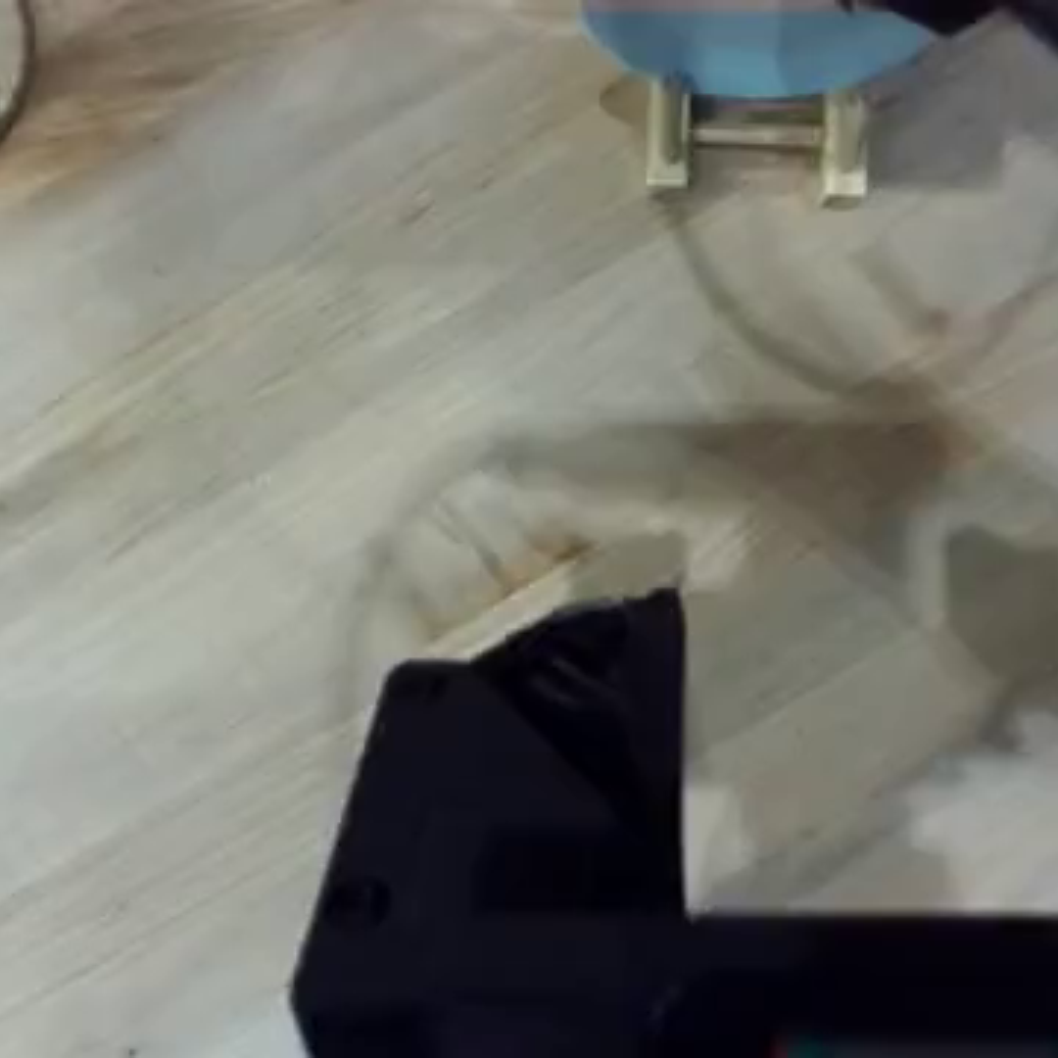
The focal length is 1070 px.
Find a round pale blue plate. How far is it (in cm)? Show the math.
Location: (730, 54)
Edges: (609, 52), (914, 55)
Span in pixels = √((914 - 609)² + (55 - 52)²) = 305 px
Actual span ≈ 10.2 cm
Depth = focal length · actual span / span in pixels = 1070 · 10.2 / 305 = 35.8 cm
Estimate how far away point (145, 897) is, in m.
0.411
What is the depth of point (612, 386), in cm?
41.7
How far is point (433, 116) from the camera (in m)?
0.417
